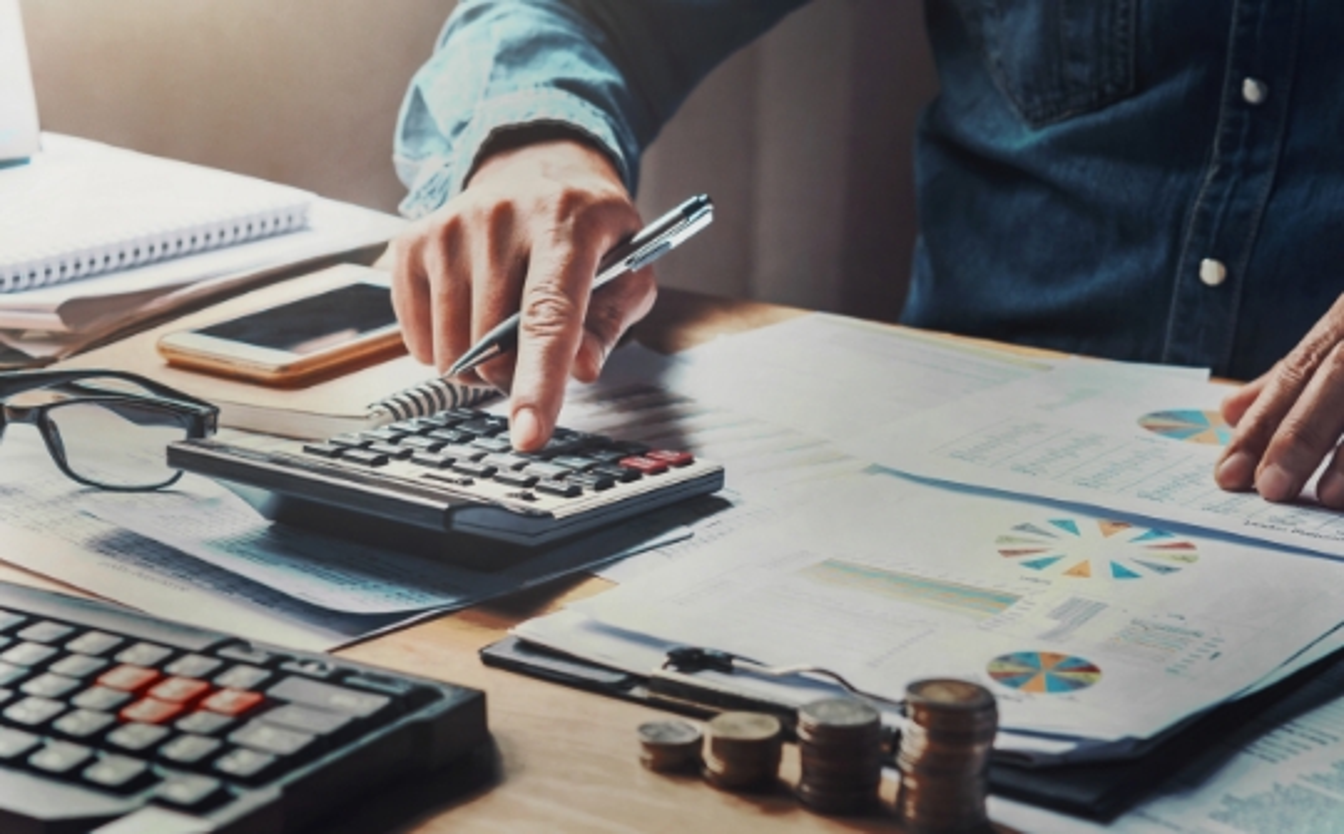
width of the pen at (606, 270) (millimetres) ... 10
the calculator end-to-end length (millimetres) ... 186
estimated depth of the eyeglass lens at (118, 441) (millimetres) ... 927
